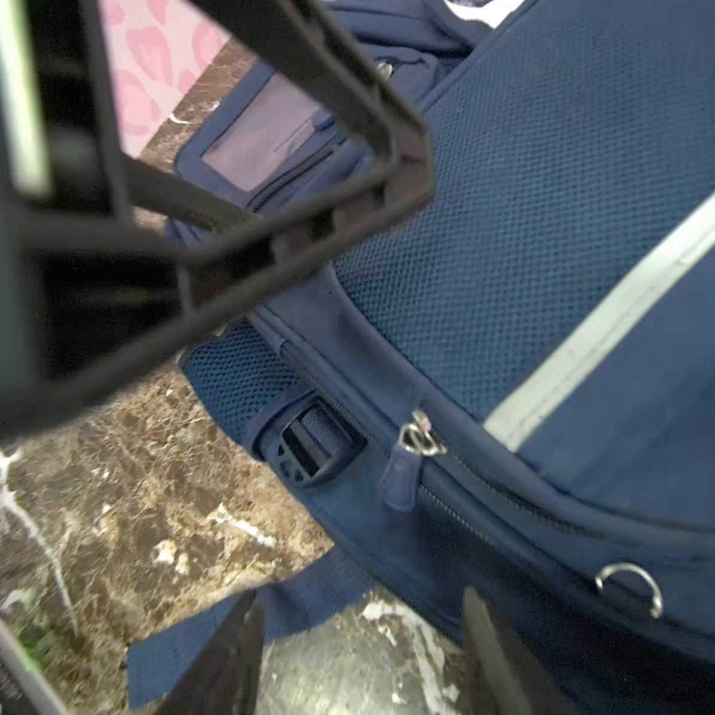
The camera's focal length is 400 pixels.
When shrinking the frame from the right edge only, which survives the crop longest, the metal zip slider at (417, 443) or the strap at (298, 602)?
the strap
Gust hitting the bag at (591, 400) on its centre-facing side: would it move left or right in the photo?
right
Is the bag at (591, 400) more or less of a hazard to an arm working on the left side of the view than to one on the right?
less
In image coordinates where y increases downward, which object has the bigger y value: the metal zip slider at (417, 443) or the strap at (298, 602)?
the strap
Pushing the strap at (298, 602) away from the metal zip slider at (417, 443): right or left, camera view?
left
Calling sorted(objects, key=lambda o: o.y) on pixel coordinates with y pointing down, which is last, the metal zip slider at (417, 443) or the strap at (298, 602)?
the strap
